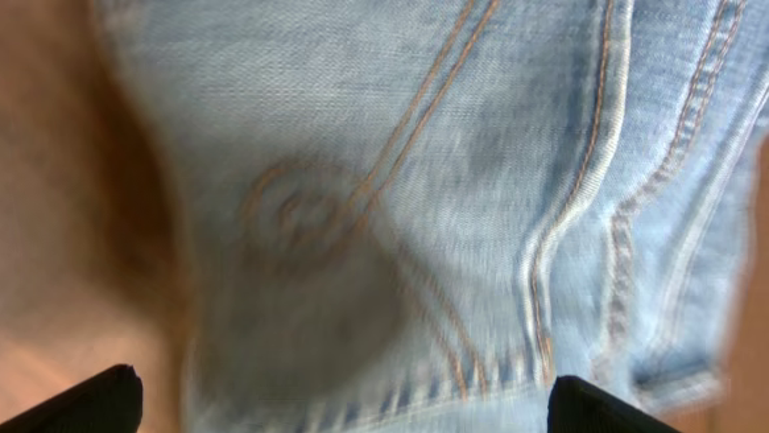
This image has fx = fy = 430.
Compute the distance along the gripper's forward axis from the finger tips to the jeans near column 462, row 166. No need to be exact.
4cm.
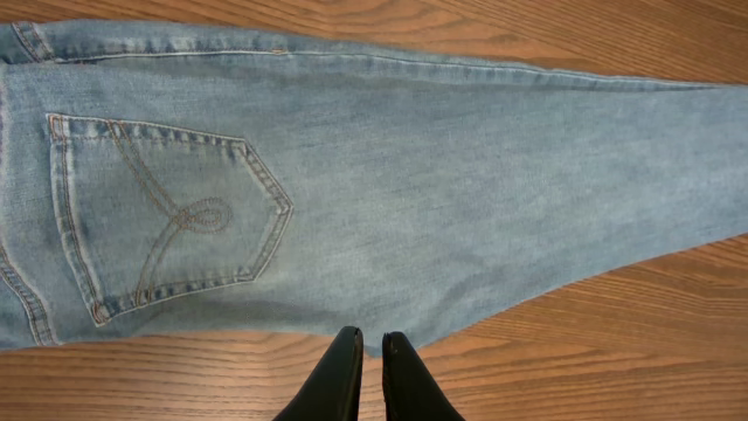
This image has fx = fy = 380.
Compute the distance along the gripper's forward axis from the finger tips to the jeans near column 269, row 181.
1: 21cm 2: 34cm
1
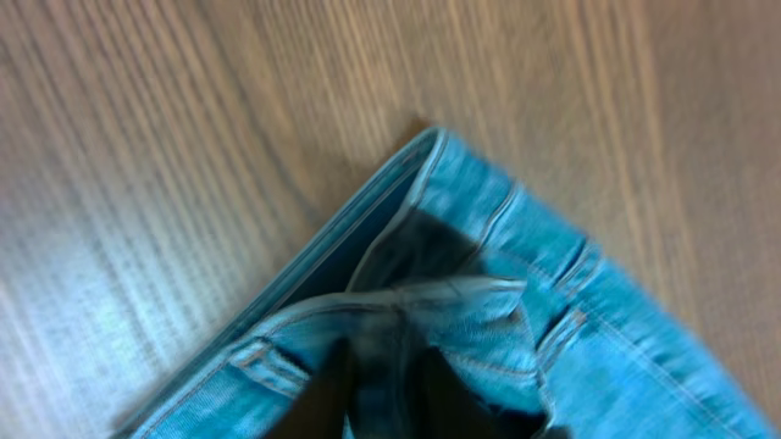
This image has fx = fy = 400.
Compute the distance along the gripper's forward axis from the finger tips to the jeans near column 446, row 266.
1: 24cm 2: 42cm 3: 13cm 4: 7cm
4
